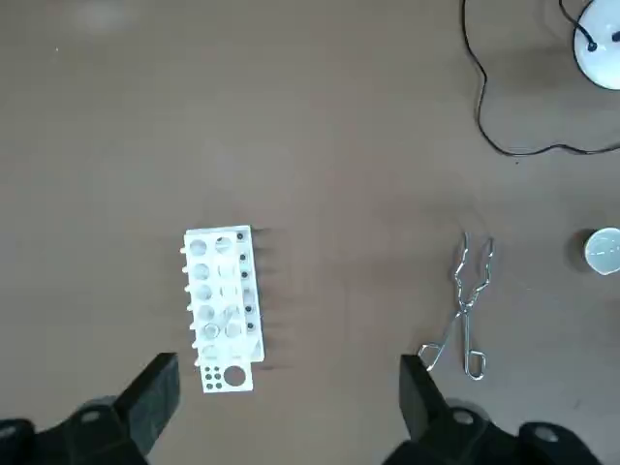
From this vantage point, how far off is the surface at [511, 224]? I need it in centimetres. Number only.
56.7

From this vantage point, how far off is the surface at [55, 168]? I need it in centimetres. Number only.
59.1

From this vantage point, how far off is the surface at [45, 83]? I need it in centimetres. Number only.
57.6

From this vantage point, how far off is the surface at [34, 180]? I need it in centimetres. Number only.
59.6

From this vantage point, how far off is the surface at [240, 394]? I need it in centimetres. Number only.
62.4

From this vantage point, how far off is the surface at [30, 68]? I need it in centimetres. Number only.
57.4

